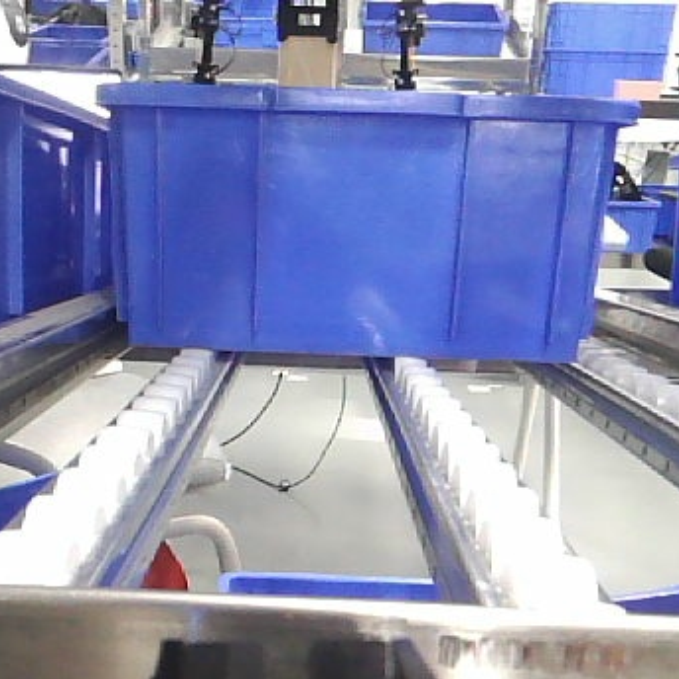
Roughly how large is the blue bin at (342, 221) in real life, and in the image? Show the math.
Real size ≈ 33.1 cm
Edge pixels: (118, 213), (598, 231)
Size in pixels = √((598 − 118)² + (231 − 213)²) = 480 px
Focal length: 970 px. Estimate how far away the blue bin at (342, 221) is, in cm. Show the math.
Depth = focal length × real size ÷ size in pixels = 970 × 33.1 ÷ 480 = 66.9 cm
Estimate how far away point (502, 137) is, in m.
0.644
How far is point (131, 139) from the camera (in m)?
0.668
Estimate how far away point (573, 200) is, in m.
0.661
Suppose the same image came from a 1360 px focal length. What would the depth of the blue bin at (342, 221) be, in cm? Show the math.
Depth = focal length × real size ÷ size in pixels = 1360 × 33.1 ÷ 480 = 93.8 cm
